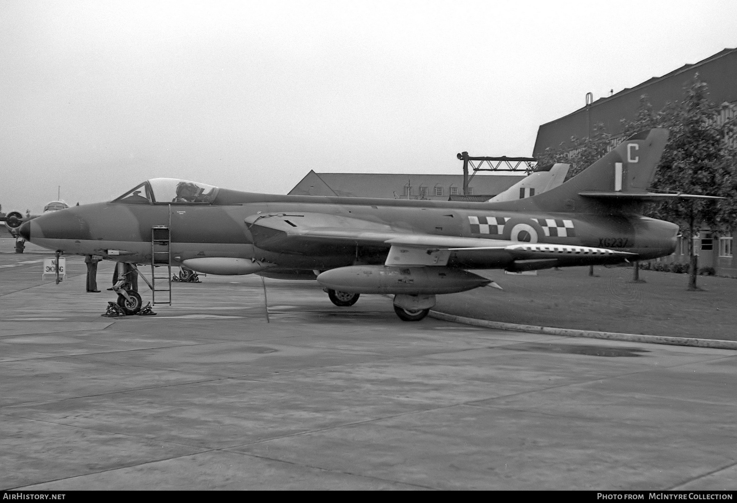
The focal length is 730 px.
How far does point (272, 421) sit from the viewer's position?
625 centimetres

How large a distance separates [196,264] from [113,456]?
11240 mm

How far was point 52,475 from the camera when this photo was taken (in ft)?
15.3

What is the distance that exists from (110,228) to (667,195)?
497 inches

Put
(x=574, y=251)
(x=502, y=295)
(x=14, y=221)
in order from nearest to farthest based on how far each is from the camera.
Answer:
1. (x=574, y=251)
2. (x=502, y=295)
3. (x=14, y=221)

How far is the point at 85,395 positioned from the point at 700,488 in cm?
554

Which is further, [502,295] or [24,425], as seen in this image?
[502,295]

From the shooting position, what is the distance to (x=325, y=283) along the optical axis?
48.4 ft

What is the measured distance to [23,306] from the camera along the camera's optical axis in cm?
1752

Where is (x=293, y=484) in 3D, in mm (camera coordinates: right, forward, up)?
(-468, 4512, -1450)

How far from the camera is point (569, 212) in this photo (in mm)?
18438

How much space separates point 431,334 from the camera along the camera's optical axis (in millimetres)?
13398

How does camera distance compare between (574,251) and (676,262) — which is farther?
(676,262)

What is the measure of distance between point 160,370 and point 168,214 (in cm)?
807

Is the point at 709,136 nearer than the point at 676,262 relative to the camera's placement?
Yes

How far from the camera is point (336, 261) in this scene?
16.8 meters

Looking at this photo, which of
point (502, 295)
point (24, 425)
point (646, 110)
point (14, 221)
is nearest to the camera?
point (24, 425)

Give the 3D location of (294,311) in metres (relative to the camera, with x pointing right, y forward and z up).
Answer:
(-1.77, 17.38, -1.44)

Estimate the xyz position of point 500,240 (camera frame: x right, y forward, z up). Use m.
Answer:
(3.16, 17.34, 0.26)

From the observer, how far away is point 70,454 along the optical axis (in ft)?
16.8

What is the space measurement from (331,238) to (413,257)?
1.79m

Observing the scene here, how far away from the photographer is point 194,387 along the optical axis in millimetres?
7703

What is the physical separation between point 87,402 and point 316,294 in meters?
16.8
